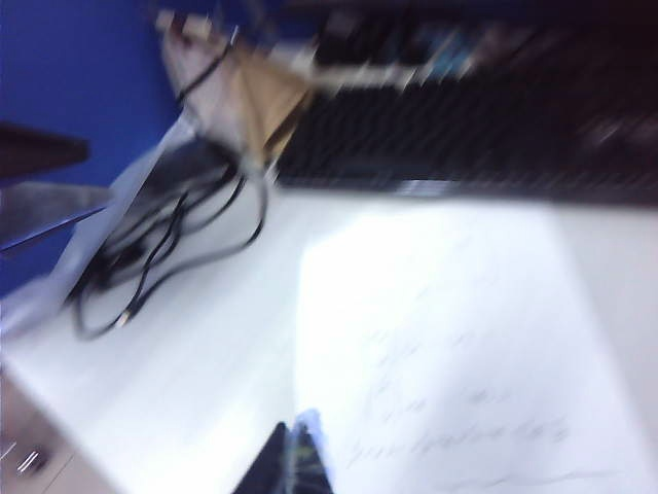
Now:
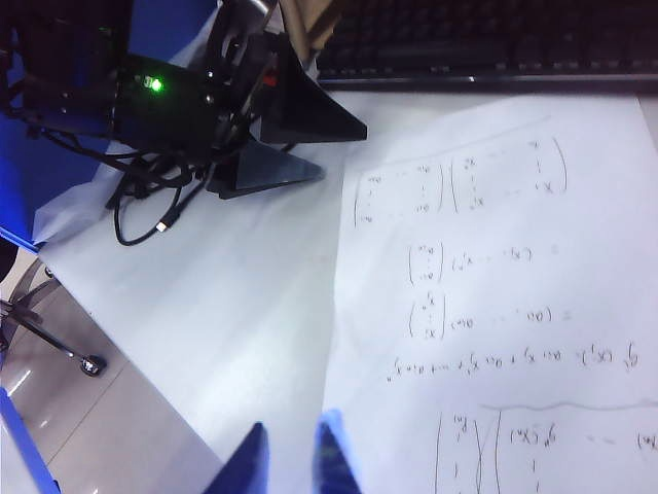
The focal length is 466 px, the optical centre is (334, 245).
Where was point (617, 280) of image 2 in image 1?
[542, 361]
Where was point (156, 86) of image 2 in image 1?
moved
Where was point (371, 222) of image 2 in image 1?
[326, 311]
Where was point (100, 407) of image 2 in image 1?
out of view
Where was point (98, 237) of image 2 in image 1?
[56, 329]
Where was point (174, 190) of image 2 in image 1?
[138, 280]
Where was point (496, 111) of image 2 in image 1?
[432, 212]
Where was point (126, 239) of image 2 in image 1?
[88, 329]
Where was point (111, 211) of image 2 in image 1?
[72, 303]
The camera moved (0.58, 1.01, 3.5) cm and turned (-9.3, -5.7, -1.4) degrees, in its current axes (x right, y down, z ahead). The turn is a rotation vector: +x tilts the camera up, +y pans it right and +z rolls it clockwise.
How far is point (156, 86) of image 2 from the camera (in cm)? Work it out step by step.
Same point in image 1: it moved, so can't triangulate
Depth by eye ≈ 27.9 cm
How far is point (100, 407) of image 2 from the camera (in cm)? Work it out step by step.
Same point in image 1: out of view, so can't triangulate
Depth by eye ≈ 149.7 cm
